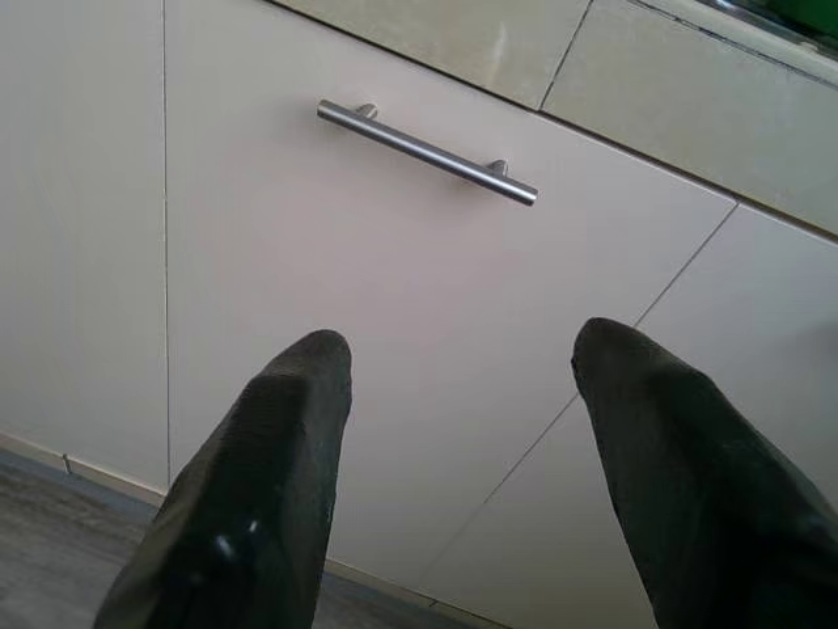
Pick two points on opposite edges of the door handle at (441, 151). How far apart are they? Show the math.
Real size ≈ 14.8 cm
Endpoints: (321, 100), (537, 193)
Apparent size = sqrt((537 - 321)^2 + (193 - 100)^2) = 235 px
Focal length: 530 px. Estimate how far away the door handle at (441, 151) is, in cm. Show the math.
Distance from the camera = focal length * real size / apparent size = 530 * 14.8 / 235 = 33.4 cm
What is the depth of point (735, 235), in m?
0.35
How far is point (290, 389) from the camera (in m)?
0.07
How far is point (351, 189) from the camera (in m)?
0.39
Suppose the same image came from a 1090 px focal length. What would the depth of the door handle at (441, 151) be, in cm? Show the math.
Distance from the camera = focal length * real size / apparent size = 1090 * 14.8 / 235 = 68.6 cm
